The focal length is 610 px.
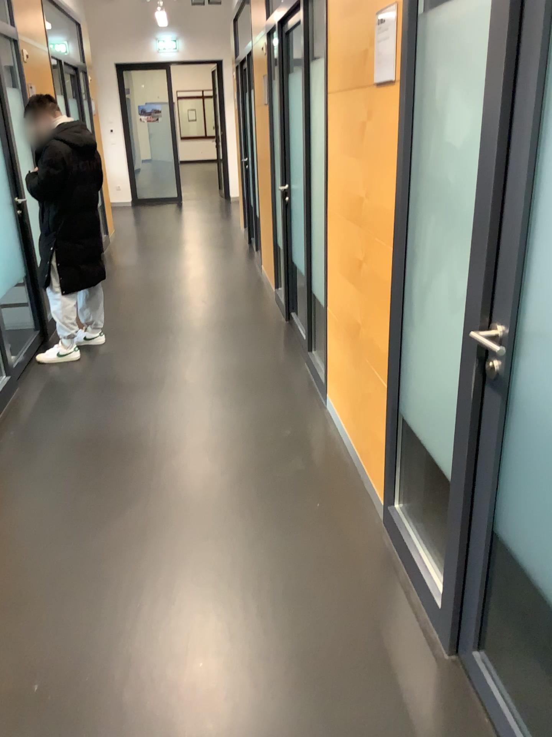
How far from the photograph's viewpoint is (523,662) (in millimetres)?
1766

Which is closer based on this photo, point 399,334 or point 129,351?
point 399,334

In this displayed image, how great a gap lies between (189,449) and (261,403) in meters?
0.60

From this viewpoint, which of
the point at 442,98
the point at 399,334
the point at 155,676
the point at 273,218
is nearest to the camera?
the point at 442,98

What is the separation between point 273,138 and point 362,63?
8.29 ft

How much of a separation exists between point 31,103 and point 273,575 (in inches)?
132

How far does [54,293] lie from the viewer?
162 inches

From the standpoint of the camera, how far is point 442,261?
167 centimetres

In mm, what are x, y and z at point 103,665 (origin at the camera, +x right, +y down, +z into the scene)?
(-504, 895, 1798)

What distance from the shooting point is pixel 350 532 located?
2330 millimetres

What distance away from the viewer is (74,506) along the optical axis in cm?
254

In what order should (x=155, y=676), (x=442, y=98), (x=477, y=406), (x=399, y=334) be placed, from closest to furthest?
(x=477, y=406) < (x=442, y=98) < (x=155, y=676) < (x=399, y=334)

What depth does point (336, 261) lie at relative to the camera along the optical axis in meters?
2.81

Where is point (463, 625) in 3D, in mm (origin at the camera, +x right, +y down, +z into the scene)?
(527, 739, 1710)

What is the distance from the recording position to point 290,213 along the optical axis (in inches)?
169

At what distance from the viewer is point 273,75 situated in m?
4.42

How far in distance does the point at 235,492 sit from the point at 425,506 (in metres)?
0.81

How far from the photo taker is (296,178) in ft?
13.3

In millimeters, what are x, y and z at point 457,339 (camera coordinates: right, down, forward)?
(474, -54, 1588)

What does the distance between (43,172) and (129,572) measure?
2.73 m

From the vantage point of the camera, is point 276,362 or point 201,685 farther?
point 276,362

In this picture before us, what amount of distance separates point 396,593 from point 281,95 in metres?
3.44

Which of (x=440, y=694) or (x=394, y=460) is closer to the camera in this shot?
(x=440, y=694)
